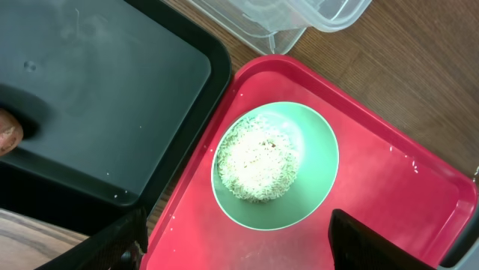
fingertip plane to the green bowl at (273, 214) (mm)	113
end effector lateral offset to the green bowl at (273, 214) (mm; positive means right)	34
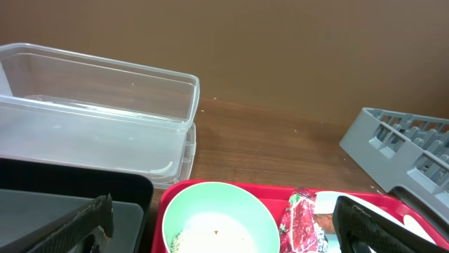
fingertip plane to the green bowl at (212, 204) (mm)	141
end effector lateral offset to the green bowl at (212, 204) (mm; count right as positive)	-14
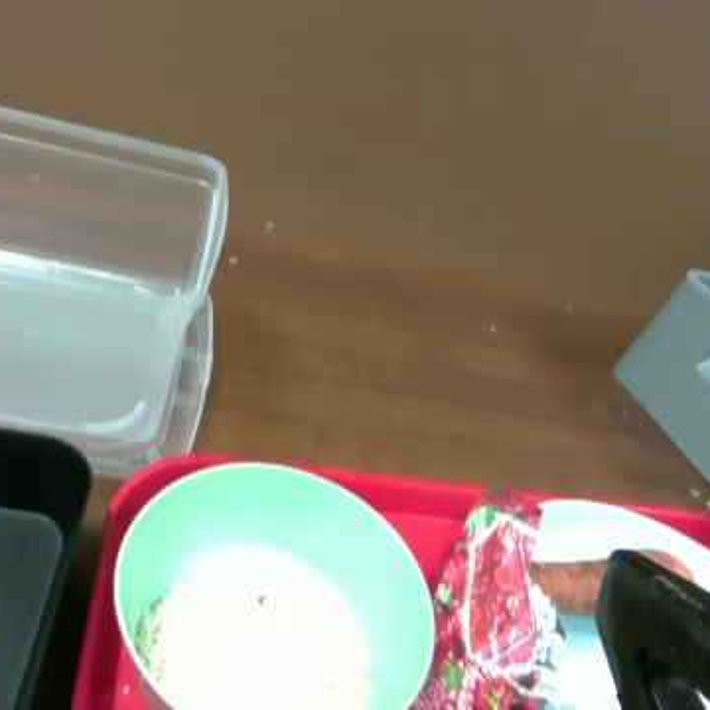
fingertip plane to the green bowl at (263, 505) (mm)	156
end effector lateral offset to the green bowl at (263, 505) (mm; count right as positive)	-13
